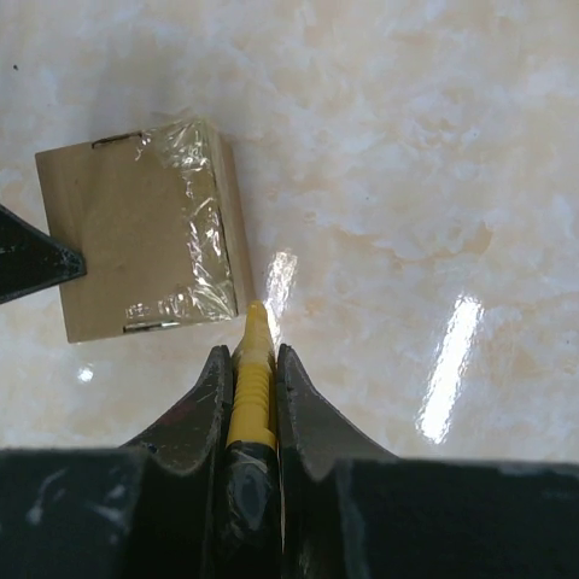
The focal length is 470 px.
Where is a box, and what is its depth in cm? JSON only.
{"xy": [145, 202], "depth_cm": 26.1}
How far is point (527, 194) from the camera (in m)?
0.293
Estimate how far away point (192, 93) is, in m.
0.314
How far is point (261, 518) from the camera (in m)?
0.085
